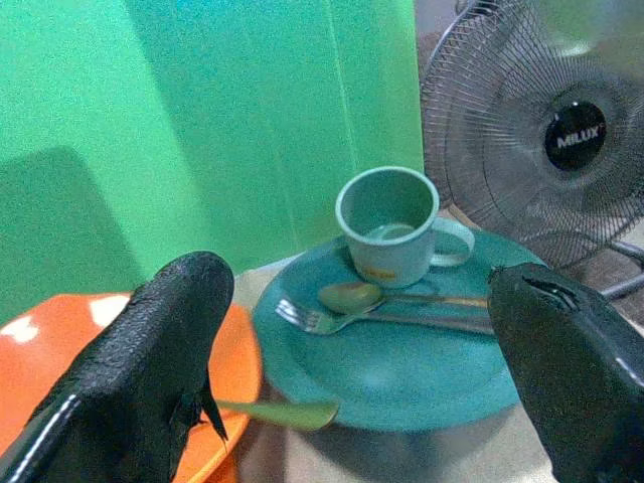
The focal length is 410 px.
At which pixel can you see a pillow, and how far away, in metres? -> Pillow not found
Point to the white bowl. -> Not visible
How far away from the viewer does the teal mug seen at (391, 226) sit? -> 0.360 metres
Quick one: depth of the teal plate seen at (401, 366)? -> 0.284 metres
